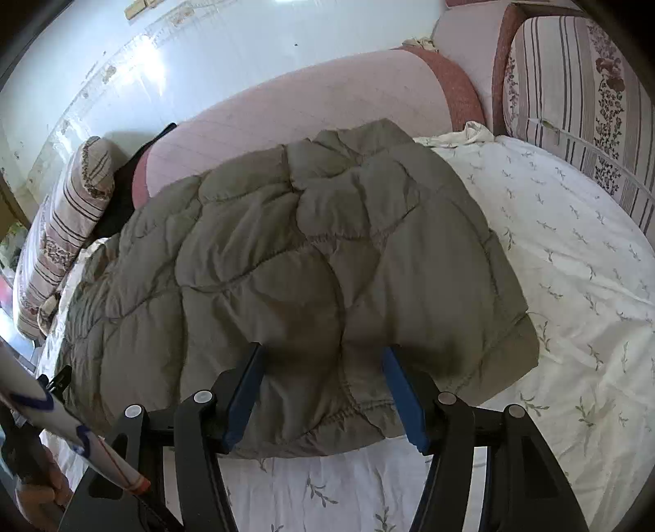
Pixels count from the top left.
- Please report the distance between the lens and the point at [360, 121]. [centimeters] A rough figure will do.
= 37
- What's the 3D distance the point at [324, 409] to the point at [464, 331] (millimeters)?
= 82
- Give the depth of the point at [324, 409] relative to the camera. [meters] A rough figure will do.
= 0.12
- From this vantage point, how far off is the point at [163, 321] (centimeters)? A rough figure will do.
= 14
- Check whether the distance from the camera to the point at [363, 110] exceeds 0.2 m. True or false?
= true
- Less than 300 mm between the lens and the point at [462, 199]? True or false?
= true
